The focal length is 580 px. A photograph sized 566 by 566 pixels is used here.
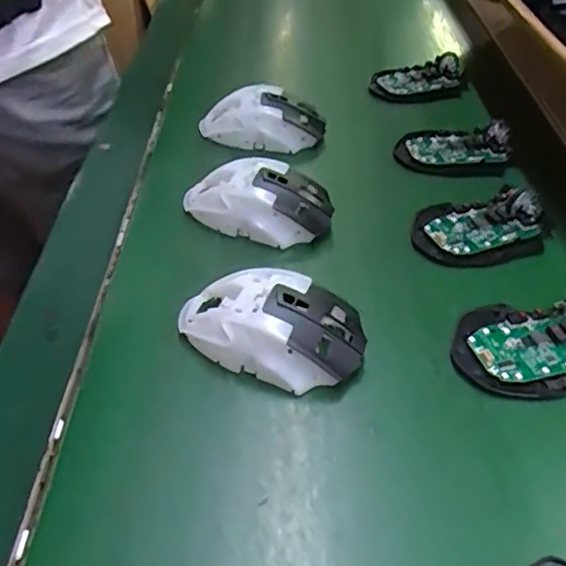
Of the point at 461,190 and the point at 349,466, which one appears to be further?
the point at 461,190

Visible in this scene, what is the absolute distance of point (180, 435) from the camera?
325mm

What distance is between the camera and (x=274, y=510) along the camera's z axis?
0.937ft

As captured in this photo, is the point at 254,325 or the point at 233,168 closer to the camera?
the point at 254,325

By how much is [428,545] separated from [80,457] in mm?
186

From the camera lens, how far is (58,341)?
349mm

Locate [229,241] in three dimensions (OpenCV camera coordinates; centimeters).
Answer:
(-4.0, -3.1, 42.8)

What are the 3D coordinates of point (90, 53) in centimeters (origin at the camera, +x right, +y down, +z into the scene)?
(-19.3, -23.0, 57.7)

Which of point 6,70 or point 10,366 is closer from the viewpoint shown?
point 10,366

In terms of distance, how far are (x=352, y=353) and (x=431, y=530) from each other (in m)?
0.10

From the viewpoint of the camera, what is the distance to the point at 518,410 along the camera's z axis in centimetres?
33.1

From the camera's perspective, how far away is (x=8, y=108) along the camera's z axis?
567mm

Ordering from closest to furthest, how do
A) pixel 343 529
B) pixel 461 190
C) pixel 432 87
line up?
pixel 343 529 < pixel 461 190 < pixel 432 87

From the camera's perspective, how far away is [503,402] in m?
0.34

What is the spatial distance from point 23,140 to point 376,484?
508 millimetres

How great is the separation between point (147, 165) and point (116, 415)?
0.24m

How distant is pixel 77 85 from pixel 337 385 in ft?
1.40

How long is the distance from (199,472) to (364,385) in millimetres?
106

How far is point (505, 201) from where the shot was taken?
0.45 meters

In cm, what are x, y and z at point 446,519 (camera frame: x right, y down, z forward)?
(8.0, 11.5, 28.1)

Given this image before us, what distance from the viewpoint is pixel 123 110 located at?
0.54m

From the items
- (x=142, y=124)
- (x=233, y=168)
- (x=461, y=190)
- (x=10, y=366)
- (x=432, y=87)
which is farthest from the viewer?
(x=432, y=87)

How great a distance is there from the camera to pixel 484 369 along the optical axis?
0.35 meters
